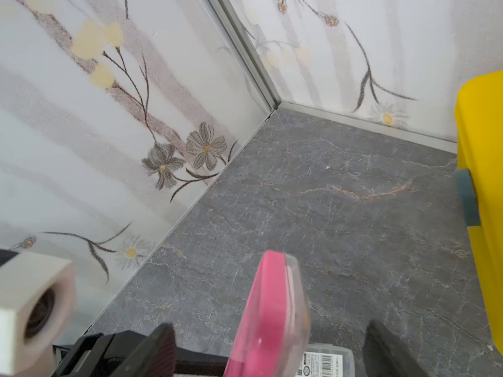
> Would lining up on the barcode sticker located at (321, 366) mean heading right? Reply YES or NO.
YES
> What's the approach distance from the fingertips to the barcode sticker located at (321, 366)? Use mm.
Around 117 mm
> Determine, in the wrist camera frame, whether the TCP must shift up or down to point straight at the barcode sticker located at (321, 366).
Down
